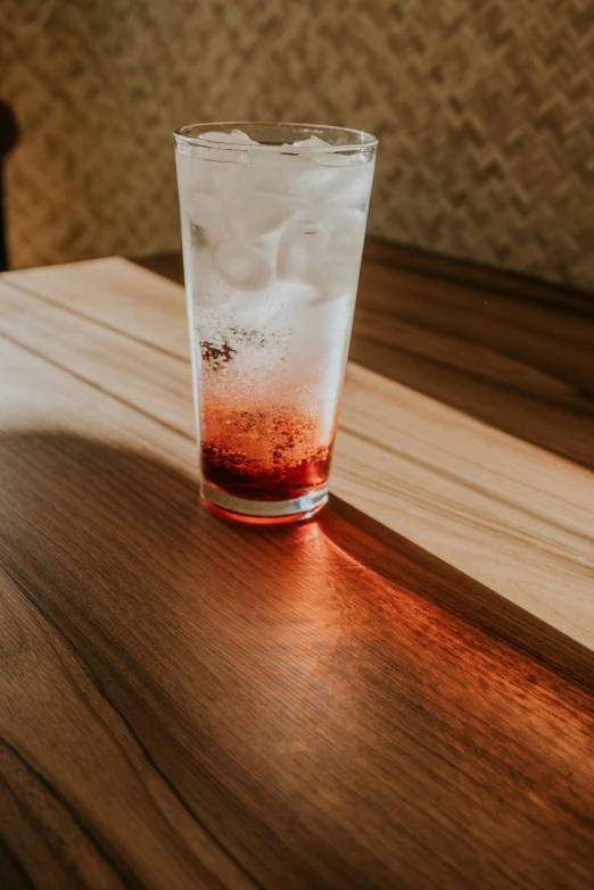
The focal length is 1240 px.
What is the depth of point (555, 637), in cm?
47.8
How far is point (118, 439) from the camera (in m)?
0.609
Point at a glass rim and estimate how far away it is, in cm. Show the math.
Location: (260, 148)
Edges: (173, 134), (376, 141)
Apparent size = √((376 - 173)² + (141 - 134)²) = 203 px
Physical size ≈ 8.2 cm
Distance = focal length · physical size / apparent size = 1240 · 8.2 / 203 = 50.1 cm
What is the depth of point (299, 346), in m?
0.512
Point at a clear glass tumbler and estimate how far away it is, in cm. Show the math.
Location: (271, 304)
Edges: (264, 522), (274, 126)
Apparent size = √((274 - 264)² + (522 - 126)²) = 396 px
Physical size ≈ 16.3 cm
Distance = focal length · physical size / apparent size = 1240 · 16.3 / 396 = 51.0 cm
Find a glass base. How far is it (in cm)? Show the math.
Location: (263, 506)
Edges: (204, 502), (321, 508)
Apparent size = √((321 - 204)² + (508 - 502)²) = 117 px
Physical size ≈ 5.1 cm
Distance = focal length · physical size / apparent size = 1240 · 5.1 / 117 = 54.1 cm
